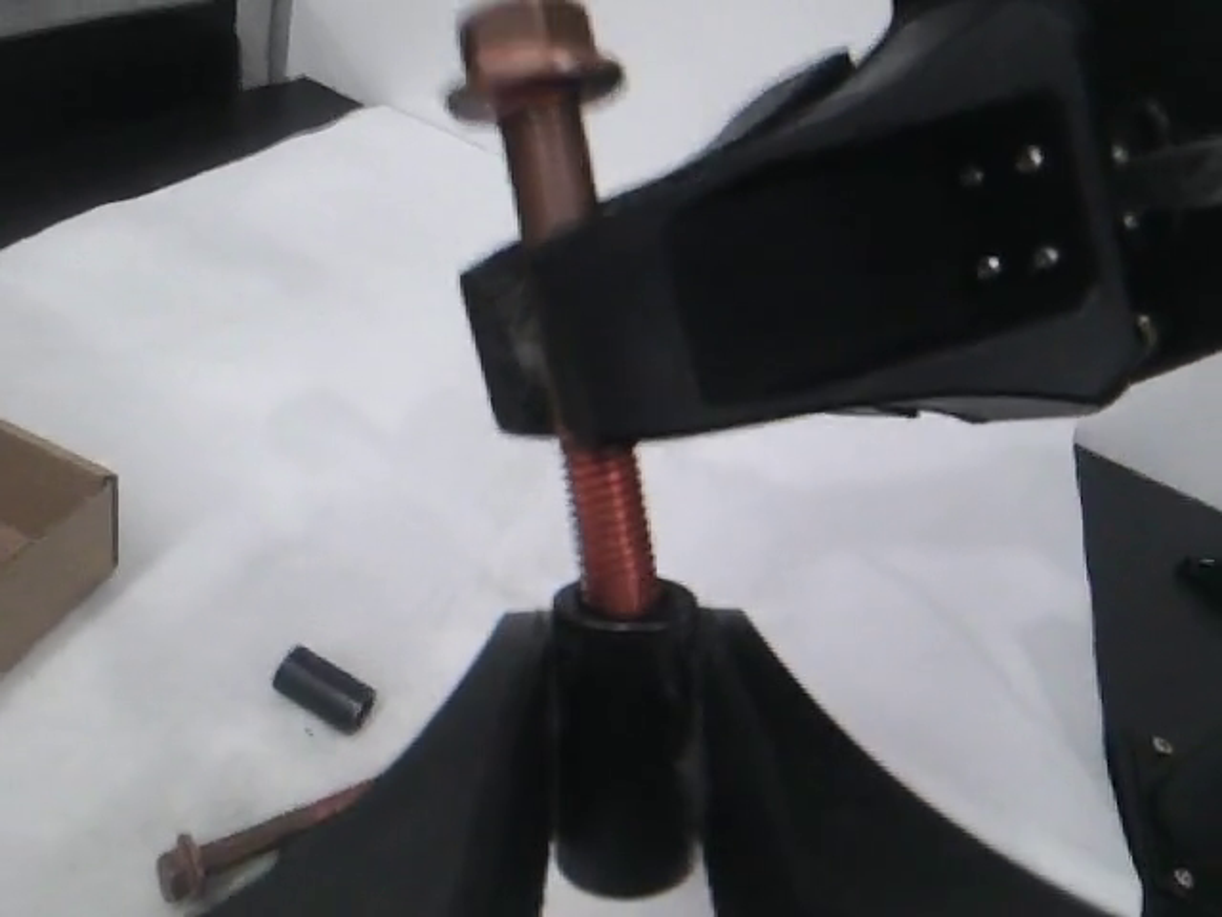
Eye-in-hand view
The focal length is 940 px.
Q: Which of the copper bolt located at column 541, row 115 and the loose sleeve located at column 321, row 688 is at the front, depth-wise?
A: Weighing the copper bolt located at column 541, row 115 against the loose sleeve located at column 321, row 688 for camera distance, the nearer is the copper bolt.
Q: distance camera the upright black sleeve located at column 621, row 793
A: The upright black sleeve located at column 621, row 793 sits 10.0 cm from the camera.
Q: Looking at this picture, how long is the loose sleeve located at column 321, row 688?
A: The length of the loose sleeve located at column 321, row 688 is about 3.7 cm.
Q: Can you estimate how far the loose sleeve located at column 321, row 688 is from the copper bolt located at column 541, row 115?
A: The vector from the copper bolt located at column 541, row 115 to the loose sleeve located at column 321, row 688 has a length of 28.7 cm.
